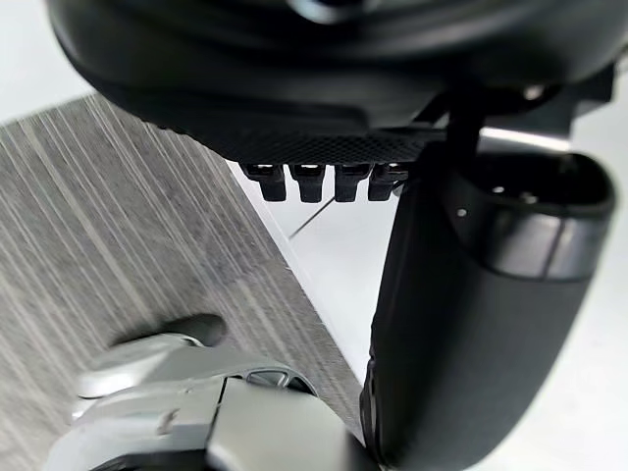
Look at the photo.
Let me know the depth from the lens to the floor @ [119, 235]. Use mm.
The depth is 528 millimeters.

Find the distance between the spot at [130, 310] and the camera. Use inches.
Roughly 20.4 inches.

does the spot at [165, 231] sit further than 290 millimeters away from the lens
yes

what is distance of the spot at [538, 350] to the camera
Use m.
Roughly 0.044 meters.

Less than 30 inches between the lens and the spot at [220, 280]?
yes

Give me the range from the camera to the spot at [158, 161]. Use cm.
It's 56.4 centimeters away.

